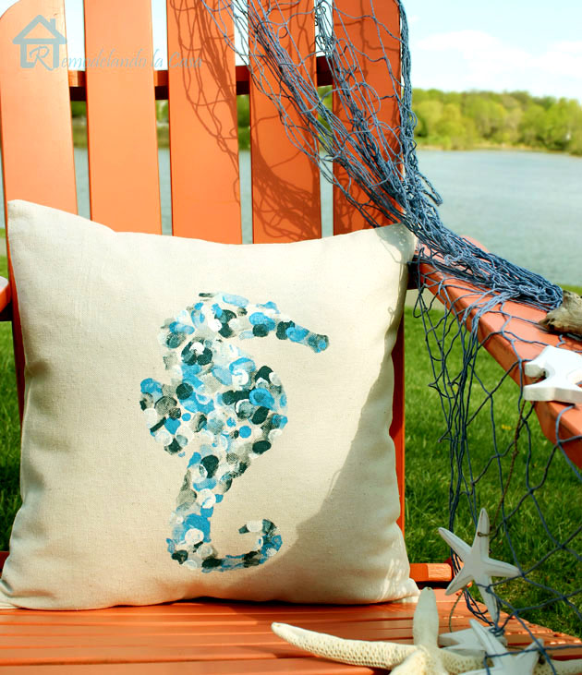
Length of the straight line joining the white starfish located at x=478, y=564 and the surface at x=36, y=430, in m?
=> 0.460
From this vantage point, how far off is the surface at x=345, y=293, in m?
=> 1.109
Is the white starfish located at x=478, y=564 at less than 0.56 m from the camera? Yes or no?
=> no
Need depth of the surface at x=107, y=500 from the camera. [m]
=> 1.034
